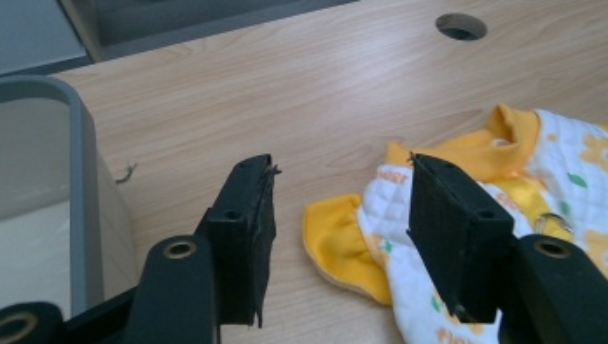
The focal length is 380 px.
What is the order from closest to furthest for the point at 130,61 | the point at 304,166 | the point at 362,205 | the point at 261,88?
the point at 362,205 < the point at 304,166 < the point at 261,88 < the point at 130,61

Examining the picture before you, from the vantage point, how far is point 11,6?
1011 mm

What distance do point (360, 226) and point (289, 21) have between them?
24.5 cm

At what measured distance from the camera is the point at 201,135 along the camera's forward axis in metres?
0.281

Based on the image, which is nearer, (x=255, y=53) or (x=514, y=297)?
(x=514, y=297)

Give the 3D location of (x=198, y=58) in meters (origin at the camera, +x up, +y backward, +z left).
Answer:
(0.102, -0.340, 0.095)

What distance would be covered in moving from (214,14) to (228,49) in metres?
1.222

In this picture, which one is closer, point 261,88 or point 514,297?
point 514,297

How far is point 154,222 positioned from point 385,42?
0.254 meters

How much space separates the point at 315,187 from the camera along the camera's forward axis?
0.251 metres

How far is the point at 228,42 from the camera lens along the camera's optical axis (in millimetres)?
354

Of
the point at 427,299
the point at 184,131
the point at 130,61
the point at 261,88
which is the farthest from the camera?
the point at 130,61

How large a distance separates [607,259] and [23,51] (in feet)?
4.573

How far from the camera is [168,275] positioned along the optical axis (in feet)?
0.202

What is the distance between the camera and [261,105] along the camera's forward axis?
30.1 centimetres

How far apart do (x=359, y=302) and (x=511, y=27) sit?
318 millimetres

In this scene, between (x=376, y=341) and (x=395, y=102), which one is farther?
(x=395, y=102)

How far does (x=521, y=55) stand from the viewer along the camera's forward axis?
0.338 m

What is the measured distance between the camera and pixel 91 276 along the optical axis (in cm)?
12.5

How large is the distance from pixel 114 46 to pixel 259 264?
4.834ft

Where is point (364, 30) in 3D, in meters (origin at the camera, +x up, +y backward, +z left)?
(0.137, -0.365, -0.058)

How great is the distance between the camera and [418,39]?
1.162 feet

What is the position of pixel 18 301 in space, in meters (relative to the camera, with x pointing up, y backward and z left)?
(-0.070, -0.206, 0.155)
